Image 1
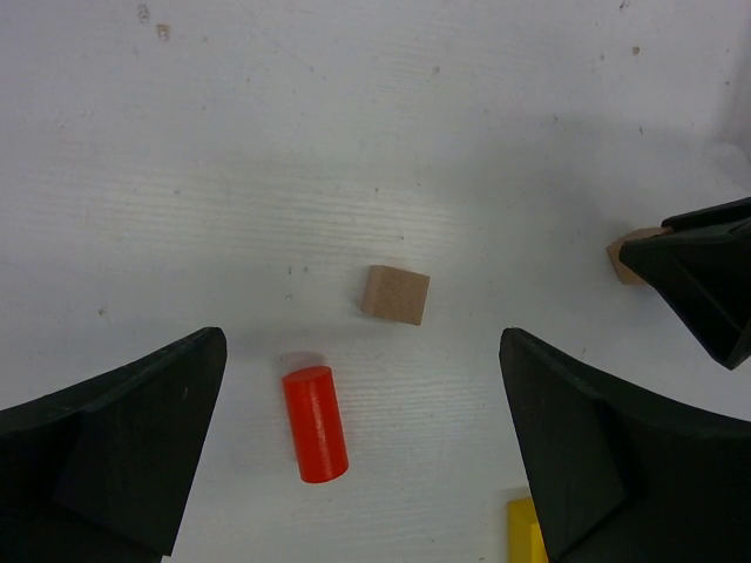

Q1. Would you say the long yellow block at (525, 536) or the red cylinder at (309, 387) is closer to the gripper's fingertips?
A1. The red cylinder.

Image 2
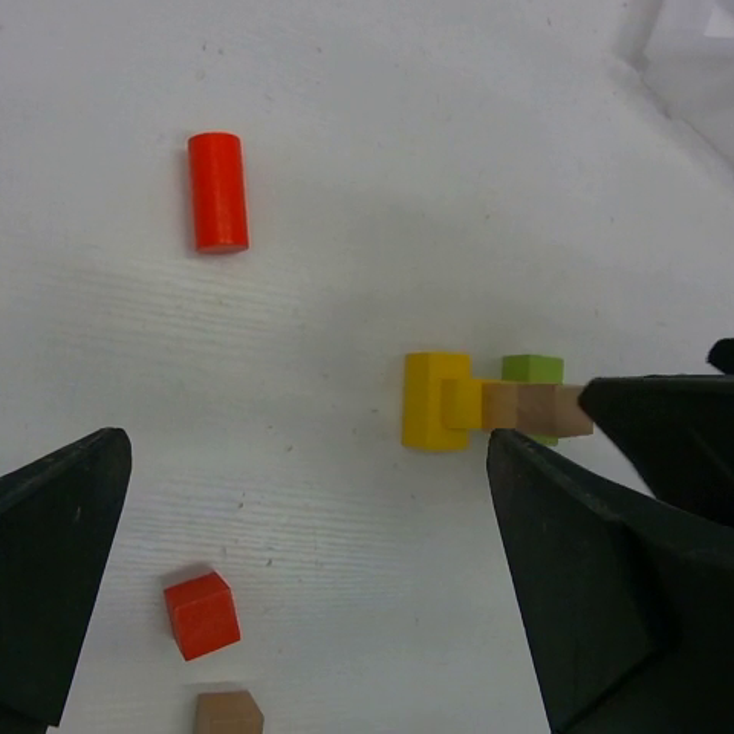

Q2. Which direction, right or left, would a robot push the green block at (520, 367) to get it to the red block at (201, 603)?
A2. Left.

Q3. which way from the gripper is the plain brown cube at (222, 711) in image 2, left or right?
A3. Left.

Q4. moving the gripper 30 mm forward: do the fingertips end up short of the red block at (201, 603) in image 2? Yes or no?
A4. No.

